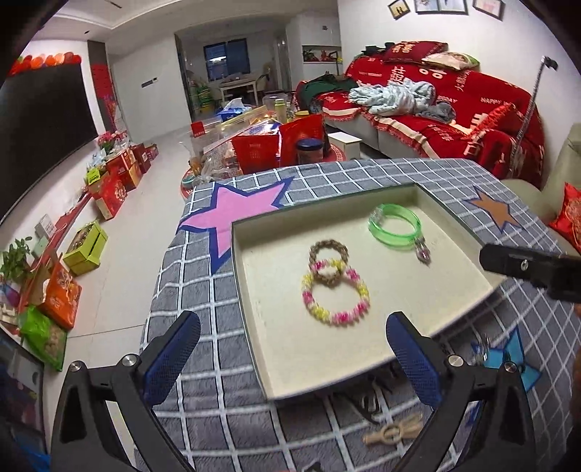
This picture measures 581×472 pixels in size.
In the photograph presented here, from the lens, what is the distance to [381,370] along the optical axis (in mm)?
164

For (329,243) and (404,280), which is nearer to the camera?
(404,280)

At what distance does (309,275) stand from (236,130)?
3.109 ft

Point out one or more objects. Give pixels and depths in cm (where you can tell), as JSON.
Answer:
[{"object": "heart pendant", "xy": [423, 252], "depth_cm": 23.8}, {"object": "dark screen", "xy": [40, 127]}, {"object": "red sofa", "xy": [454, 109], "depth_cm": 109.5}, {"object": "shallow cream tray", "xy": [254, 240], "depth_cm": 28.7}, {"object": "jar", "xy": [311, 151], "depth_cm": 70.4}, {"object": "tan hair clip", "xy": [390, 432]}]

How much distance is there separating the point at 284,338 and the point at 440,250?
0.736ft

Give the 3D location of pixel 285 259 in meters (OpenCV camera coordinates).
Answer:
(-0.009, 0.013, 0.264)

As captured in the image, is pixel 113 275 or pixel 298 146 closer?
pixel 298 146

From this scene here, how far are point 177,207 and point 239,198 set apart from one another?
135.5 cm

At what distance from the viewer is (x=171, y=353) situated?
0.241 feet

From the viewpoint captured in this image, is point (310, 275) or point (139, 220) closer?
point (310, 275)

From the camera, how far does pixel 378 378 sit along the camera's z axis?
158mm

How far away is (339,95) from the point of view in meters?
1.934

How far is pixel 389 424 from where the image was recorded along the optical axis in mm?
127

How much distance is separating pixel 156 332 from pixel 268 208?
0.796ft

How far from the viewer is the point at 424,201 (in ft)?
0.998

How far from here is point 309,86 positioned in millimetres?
2218

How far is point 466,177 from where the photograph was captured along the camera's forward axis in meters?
0.396

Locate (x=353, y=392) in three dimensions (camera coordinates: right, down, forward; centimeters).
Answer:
(5.0, 11.9, 15.2)
